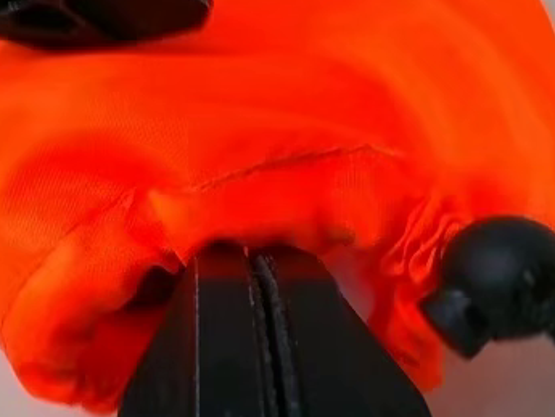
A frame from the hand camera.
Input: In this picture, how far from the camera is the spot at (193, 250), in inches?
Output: Roughly 3 in.
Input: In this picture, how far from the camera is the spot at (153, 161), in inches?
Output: Roughly 4 in.
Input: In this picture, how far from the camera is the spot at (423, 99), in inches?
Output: Roughly 5 in.
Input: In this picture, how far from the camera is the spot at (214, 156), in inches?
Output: Roughly 4 in.
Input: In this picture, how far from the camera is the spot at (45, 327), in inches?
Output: Roughly 3 in.
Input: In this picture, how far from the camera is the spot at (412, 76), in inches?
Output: Roughly 5 in.
